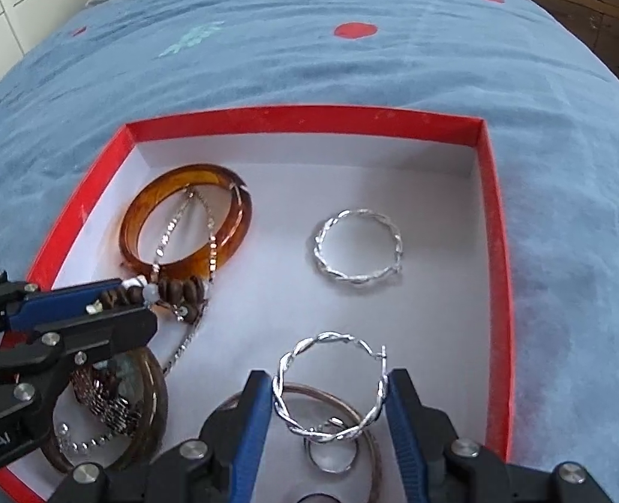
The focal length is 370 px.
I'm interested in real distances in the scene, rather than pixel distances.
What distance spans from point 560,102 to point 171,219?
28.0cm

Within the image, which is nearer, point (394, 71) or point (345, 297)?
point (345, 297)

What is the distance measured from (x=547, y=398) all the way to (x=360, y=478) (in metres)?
0.074

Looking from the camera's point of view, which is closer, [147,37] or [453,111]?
[453,111]

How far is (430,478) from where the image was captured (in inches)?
2.64

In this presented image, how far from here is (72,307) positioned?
0.443 feet

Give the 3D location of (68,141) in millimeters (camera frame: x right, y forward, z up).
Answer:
(-223, 276, 105)

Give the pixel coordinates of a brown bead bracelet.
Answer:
(180, 292)

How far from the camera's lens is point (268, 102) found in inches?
9.83

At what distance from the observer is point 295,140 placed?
0.189 metres

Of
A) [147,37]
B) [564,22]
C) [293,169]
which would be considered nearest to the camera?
[293,169]

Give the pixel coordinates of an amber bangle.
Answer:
(135, 227)

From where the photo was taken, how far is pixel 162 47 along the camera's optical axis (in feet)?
1.249

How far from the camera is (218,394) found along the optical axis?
0.135 meters

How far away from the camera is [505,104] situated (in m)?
0.211

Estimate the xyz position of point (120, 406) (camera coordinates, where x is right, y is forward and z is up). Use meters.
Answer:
(-0.080, 0.129, -0.063)

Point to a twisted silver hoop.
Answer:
(330, 389)

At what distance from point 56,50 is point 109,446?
848 millimetres

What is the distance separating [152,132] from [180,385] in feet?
0.491

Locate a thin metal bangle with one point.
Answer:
[369,479]

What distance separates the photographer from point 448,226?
160mm

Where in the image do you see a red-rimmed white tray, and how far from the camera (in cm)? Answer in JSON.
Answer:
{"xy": [499, 252], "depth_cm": 11.3}
